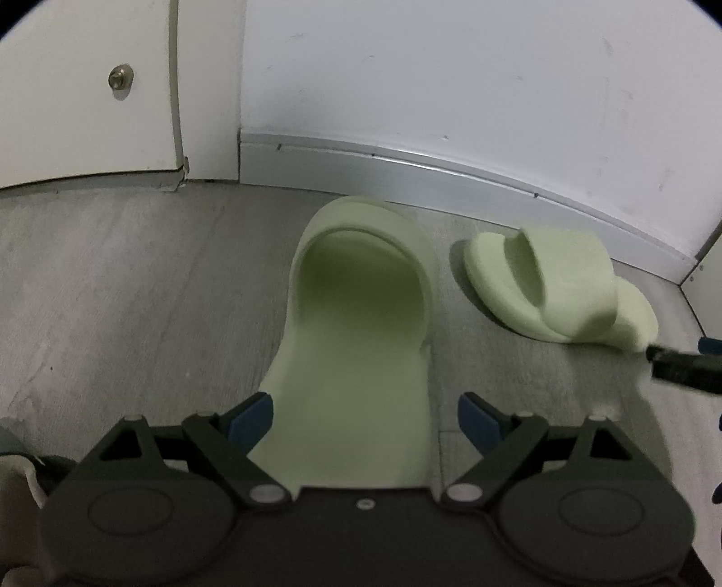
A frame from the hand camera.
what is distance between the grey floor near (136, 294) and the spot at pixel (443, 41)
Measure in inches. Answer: My estimate is 13.9 in.
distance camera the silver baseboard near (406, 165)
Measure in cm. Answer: Approximately 32.6 cm.
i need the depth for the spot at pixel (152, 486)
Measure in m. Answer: Maybe 0.053 m.
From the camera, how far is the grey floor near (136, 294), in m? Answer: Its depth is about 0.236 m.
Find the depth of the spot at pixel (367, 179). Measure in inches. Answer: Around 13.5 in.
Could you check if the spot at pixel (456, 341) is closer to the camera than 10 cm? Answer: No
